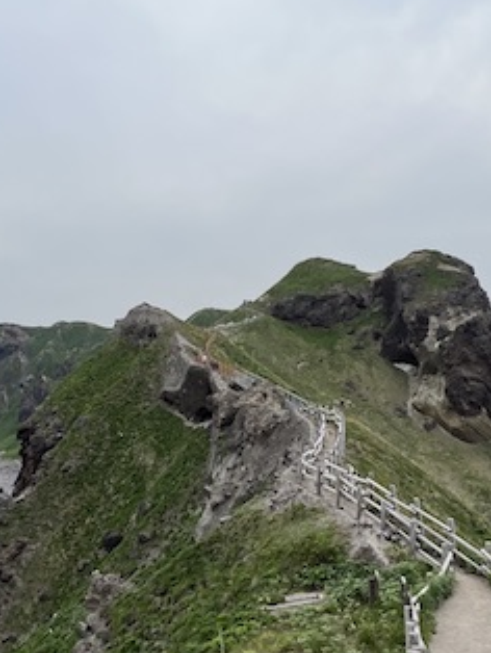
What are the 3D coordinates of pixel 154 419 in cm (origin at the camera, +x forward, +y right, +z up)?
(5016, -621, -659)

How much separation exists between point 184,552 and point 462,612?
14.1 m

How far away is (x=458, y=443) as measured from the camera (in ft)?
266

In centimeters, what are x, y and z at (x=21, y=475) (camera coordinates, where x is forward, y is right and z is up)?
(5625, -1717, -1177)

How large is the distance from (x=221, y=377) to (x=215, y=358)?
845 cm

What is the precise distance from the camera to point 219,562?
28.1 m

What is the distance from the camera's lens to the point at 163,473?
142ft

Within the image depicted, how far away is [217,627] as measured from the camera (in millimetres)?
21632

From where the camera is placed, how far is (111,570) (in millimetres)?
36718

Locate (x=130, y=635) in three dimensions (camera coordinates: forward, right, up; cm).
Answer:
(2661, -421, -1130)

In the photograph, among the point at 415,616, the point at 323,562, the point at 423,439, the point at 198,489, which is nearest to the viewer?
the point at 415,616

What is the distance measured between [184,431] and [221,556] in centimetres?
1889

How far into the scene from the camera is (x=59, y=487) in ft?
154

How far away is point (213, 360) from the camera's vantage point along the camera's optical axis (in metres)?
57.0

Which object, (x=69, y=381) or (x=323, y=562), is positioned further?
(x=69, y=381)

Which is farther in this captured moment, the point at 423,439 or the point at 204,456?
the point at 423,439

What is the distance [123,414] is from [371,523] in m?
28.8

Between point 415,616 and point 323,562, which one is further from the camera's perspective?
point 323,562

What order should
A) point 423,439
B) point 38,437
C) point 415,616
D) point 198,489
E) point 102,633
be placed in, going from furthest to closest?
1. point 423,439
2. point 38,437
3. point 198,489
4. point 102,633
5. point 415,616

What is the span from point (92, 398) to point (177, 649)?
36326 millimetres

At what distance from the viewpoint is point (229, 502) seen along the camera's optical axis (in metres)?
34.3

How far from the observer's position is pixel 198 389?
161ft

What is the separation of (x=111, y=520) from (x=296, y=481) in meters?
14.7
